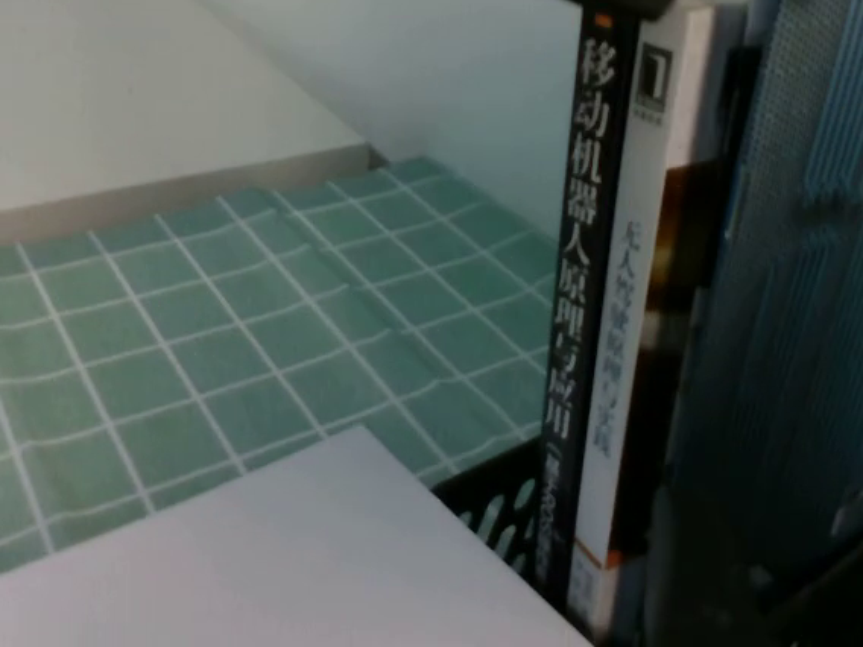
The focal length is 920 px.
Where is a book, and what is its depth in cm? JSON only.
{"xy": [673, 179], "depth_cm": 17.3}
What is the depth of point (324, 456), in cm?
27.2
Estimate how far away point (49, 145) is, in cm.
65.3
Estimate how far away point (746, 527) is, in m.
0.228
